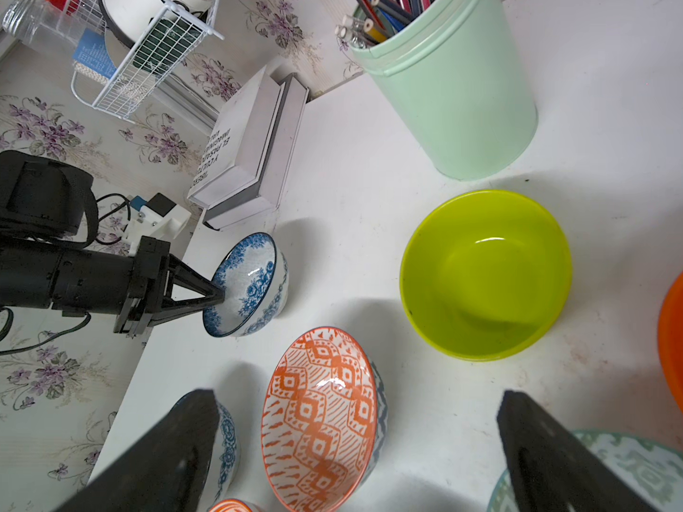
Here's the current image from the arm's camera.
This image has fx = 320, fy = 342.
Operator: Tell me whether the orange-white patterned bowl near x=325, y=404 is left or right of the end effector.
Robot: left
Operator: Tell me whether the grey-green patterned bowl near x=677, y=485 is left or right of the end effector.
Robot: right
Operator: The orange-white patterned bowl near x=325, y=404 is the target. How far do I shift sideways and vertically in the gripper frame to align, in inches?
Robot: 1.0 to the left and 6.7 down
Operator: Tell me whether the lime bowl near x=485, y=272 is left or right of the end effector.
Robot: right
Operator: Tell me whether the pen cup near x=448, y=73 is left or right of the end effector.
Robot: right
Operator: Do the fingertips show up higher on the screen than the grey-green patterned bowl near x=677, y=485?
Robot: yes
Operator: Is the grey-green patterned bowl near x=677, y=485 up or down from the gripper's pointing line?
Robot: down
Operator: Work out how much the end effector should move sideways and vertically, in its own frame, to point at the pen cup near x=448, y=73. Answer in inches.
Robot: 2.5 to the right and 3.1 up
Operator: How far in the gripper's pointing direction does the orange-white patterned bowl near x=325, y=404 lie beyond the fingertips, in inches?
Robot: 4.9
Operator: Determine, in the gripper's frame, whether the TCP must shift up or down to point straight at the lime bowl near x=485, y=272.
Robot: down
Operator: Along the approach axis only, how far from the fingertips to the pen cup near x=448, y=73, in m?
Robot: 0.177
